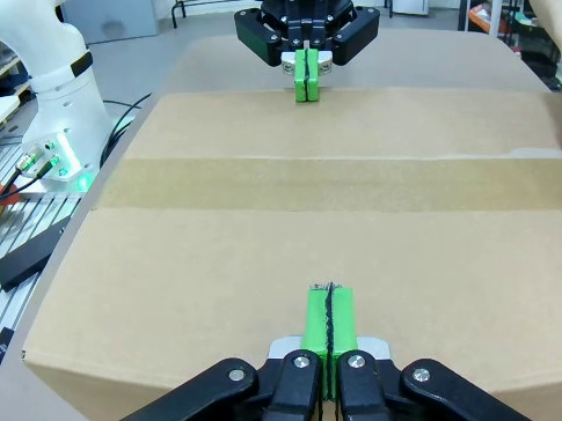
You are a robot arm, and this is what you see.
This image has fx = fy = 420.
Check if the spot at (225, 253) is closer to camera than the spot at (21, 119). Yes.
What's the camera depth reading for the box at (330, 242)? 19.9 cm.
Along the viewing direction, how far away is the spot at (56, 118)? 62.0 cm.
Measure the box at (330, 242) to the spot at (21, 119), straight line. 328.4 cm.
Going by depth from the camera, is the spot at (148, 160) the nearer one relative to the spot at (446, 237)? No.
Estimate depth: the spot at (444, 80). 54.7 cm.
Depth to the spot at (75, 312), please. 16.5 cm.
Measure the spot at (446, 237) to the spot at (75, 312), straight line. 17.1 cm.
